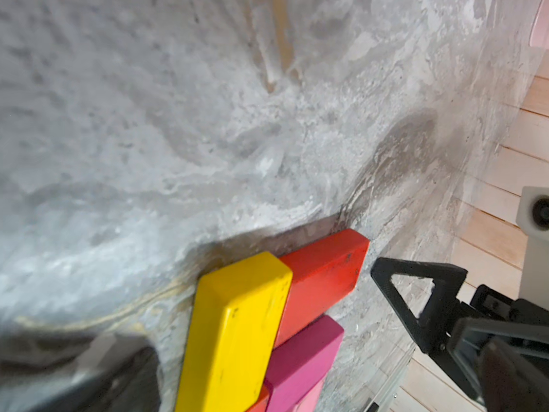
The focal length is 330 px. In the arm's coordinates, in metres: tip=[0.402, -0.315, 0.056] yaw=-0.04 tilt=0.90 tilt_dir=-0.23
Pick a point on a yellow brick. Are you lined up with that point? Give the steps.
Yellow brick: pixel (240, 296)
Where the gripper would land, going straight down: (265, 308)
Offset right in the picture ≈ -0.006 m
Offset up in the picture ≈ 0.012 m
Picture right, in the arm's axes = (cos(yaw), sin(yaw)) = (cos(-0.04), sin(-0.04)) = (0.999, -0.040)
Picture up, in the arm's axes = (-sin(yaw), cos(yaw)) = (0.040, 0.999)
Move = offset right · picture right + offset up · picture up = -0.006 · (0.999, -0.040) + 0.012 · (0.040, 0.999) = (-0.006, 0.012) m
Target = tip + move = (0.402, -0.315) + (-0.006, 0.012) = (0.396, -0.303) m
Distance to move = √((-0.006)² + 0.012²) = 0.013 m
Lined up (within 0.02 m)? 0.013 < 0.02, so yes
